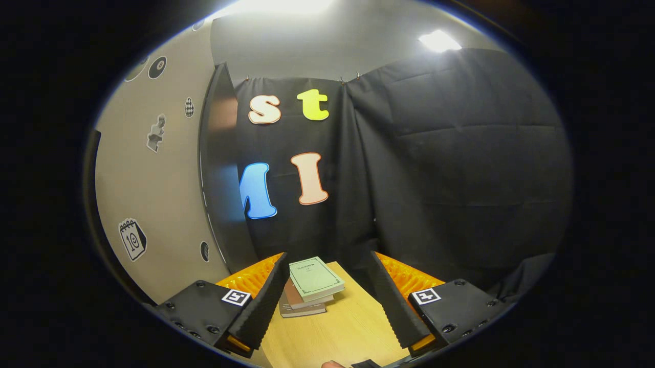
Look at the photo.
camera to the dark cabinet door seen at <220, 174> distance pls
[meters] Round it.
The picture puts the dark cabinet door seen at <220, 174> at a depth of 0.33 m.
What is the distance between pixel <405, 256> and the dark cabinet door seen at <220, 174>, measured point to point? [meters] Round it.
Pixel <405, 256> and the dark cabinet door seen at <220, 174> are 0.88 m apart.
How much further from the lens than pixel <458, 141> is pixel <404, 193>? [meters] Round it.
The distance from the camera to pixel <404, 193> exceeds that to pixel <458, 141> by 0.23 m.
